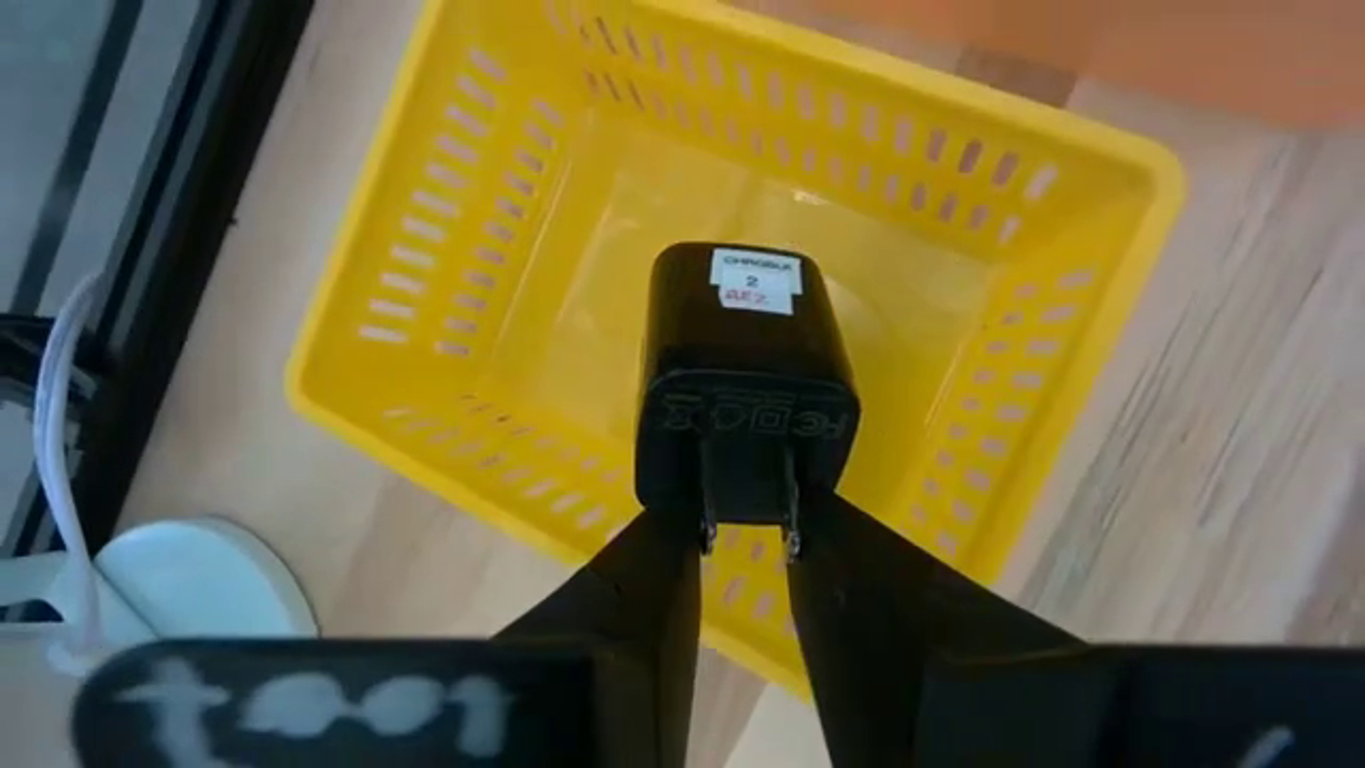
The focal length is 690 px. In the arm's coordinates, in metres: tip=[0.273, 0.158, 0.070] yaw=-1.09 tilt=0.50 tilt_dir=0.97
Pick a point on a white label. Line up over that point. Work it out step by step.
White label: pixel (756, 280)
Spot straight below the gripper: (751, 511)
Offset right in the picture ~ 0.002 m
Offset up in the picture ~ 0.036 m
Picture right, in the arm's axes = (cos(yaw), sin(yaw)) = (cos(-1.09), sin(-1.09)) = (0.462, -0.887)
Picture up, in the arm's axes = (-sin(yaw), cos(yaw)) = (0.887, 0.462)
Move = offset right * picture right + offset up * picture up = 0.002 * (0.462, -0.887) + 0.036 * (0.887, 0.462) = (0.033, 0.015) m
New position = tip + move = (0.273, 0.158) + (0.033, 0.015) = (0.306, 0.173) m
Distance to move = sqrt(0.033**2 + 0.015**2) = 0.036 m
Lined up to begin with (within 0.02 m)? 0.036 >= 0.02, so no
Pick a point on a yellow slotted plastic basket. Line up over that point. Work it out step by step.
Yellow slotted plastic basket: pixel (536, 195)
Spot straight below the gripper: (751, 511)
Offset right in the picture ~ -0.069 m
Offset up in the picture ~ 0.080 m
Picture right, in the arm's axes = (cos(yaw), sin(yaw)) = (cos(-1.09), sin(-1.09)) = (0.462, -0.887)
Picture up, in the arm's axes = (-sin(yaw), cos(yaw)) = (0.887, 0.462)
Move = offset right * picture right + offset up * picture up = -0.069 * (0.462, -0.887) + 0.080 * (0.887, 0.462) = (0.039, 0.098) m
New position = tip + move = (0.273, 0.158) + (0.039, 0.098) = (0.312, 0.256) m
Distance to move = sqrt(0.039**2 + 0.098**2) = 0.105 m
Lined up to begin with (within 0.02 m)? 0.105 >= 0.02, so no
